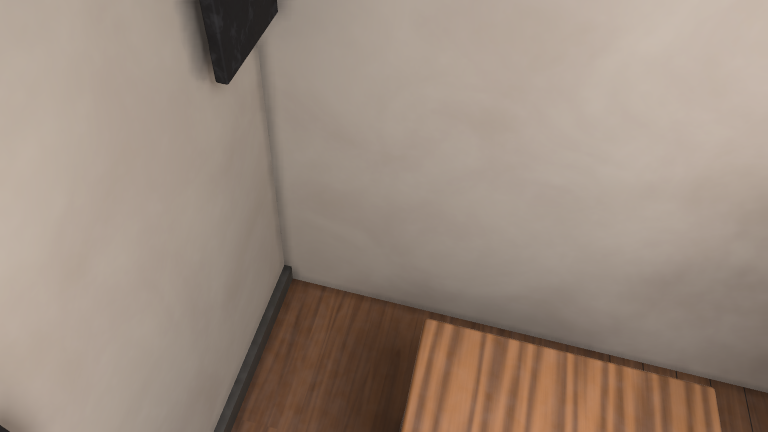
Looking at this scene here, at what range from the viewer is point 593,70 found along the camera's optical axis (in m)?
1.255

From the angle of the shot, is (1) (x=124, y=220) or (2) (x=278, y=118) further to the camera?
(2) (x=278, y=118)

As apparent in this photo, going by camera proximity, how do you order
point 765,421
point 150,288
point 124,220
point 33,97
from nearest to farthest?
point 33,97
point 124,220
point 150,288
point 765,421

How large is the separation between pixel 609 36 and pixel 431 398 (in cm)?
89.8

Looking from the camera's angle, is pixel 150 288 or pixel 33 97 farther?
pixel 150 288

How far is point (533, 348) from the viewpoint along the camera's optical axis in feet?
4.403

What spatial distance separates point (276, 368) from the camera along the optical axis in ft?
6.653

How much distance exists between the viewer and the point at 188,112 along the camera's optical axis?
113.3cm

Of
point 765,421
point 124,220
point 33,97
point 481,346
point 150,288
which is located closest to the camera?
point 33,97

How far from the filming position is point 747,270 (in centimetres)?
163.2

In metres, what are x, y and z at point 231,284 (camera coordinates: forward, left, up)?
(1.635, 0.459, -0.206)

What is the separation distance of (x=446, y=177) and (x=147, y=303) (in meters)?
0.889

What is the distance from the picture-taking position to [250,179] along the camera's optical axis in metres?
1.593

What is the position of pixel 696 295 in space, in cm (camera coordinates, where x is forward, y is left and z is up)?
(177.2, -102.0, -25.9)

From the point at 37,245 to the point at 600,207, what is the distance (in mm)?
1379

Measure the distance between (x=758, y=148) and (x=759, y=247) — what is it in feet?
1.271

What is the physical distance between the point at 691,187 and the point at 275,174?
123.0 centimetres

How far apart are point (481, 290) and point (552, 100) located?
0.892 meters

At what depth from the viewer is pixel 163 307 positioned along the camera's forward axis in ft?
4.008

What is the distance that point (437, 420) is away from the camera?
1213 millimetres

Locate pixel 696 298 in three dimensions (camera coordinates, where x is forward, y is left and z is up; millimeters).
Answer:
(1783, -1026, -271)

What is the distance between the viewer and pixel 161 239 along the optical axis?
1141mm

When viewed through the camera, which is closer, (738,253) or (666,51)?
(666,51)
